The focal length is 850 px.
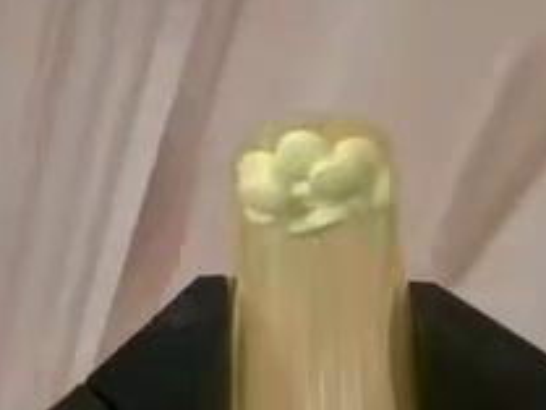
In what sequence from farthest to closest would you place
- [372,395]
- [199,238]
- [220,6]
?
[199,238]
[220,6]
[372,395]

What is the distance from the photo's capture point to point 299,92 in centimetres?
23.9

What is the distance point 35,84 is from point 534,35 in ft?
0.462

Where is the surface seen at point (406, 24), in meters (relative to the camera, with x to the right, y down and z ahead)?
(0.037, -0.050, 0.234)

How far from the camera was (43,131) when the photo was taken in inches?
9.04

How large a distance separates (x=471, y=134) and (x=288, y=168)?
0.504ft

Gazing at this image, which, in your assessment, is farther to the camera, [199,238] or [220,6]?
[199,238]

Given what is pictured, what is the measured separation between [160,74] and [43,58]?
3.1 cm

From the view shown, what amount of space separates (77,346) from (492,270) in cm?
13.9

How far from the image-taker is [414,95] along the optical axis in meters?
0.246

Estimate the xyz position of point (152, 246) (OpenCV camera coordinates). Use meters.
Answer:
(-0.036, 0.012, 0.255)

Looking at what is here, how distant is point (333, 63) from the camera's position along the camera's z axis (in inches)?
9.28

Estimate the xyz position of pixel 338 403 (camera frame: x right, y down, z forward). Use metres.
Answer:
(0.008, 0.023, 0.099)

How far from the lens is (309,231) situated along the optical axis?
0.111 m

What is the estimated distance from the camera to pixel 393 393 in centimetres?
10.2

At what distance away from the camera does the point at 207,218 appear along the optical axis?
25.4 centimetres

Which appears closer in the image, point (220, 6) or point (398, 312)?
point (398, 312)

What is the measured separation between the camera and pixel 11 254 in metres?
0.247

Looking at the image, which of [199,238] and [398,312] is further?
[199,238]

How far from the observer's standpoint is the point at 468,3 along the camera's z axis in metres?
0.234

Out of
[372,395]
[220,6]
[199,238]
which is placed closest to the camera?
[372,395]
